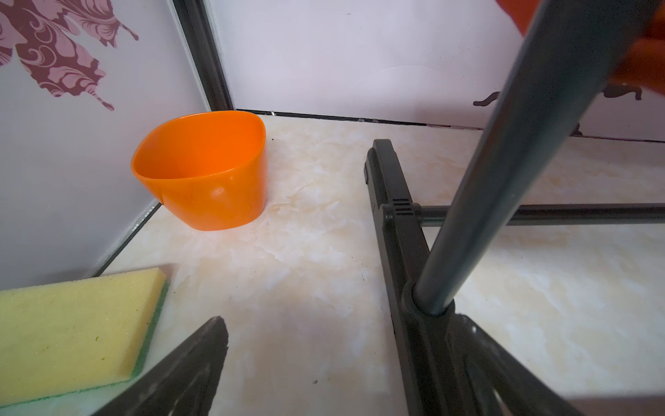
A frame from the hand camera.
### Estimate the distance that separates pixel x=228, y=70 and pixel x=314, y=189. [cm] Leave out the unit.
30.8

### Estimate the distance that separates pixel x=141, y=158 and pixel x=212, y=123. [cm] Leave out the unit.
8.1

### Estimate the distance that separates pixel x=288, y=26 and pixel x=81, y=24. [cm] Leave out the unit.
24.8

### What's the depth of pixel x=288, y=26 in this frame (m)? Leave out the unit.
0.372

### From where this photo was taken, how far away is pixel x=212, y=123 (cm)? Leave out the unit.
26.3

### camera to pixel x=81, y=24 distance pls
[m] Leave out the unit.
0.232

